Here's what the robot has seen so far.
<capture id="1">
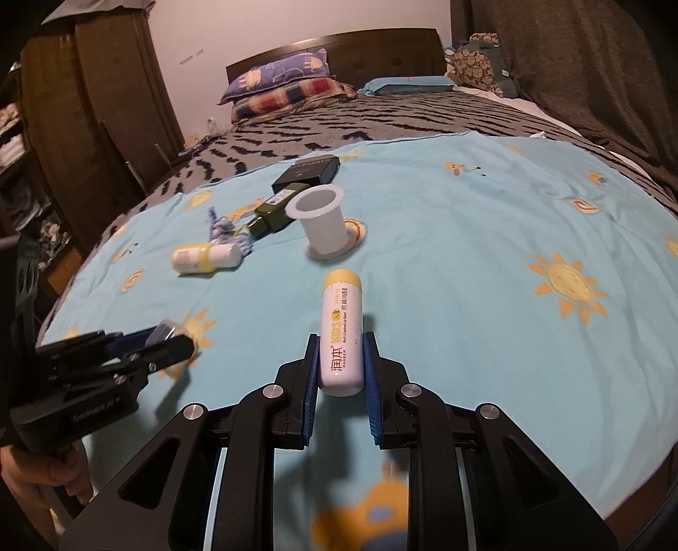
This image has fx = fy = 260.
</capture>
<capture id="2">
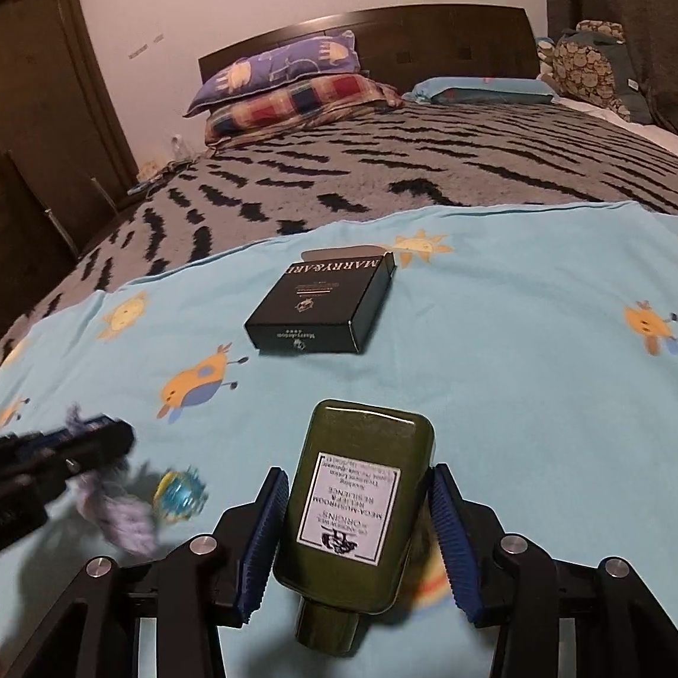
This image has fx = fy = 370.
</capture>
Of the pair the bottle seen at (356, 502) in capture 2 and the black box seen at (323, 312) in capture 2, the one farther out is the black box.
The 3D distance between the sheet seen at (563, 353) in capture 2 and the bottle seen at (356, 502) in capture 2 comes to 0.132m.
